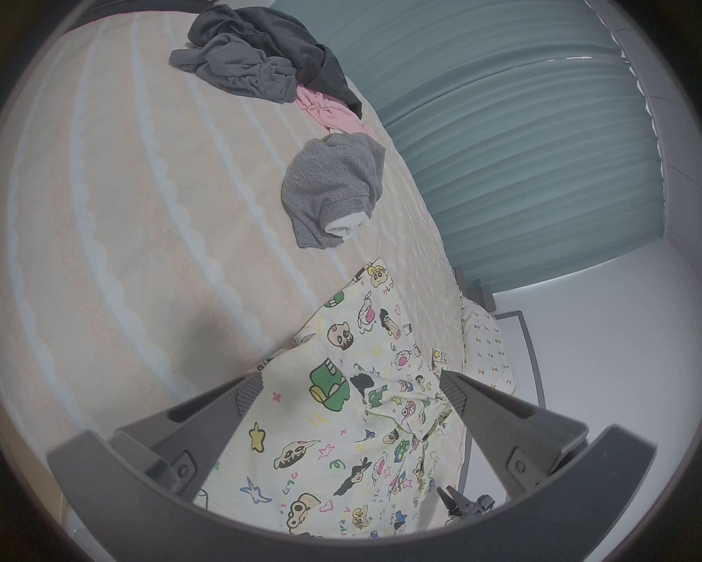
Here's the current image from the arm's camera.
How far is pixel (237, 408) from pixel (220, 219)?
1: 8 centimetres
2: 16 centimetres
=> 2
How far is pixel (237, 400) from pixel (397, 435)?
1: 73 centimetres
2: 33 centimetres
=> 2
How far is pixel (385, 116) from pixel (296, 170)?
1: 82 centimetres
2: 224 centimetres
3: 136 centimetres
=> 3
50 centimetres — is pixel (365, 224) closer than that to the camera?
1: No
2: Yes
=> 2
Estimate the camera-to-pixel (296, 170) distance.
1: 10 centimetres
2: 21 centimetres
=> 2
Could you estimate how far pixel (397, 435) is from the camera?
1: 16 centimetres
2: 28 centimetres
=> 2
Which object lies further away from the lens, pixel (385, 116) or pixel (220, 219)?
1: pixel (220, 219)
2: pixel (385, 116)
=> 2
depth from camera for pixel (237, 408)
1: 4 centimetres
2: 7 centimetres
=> 2
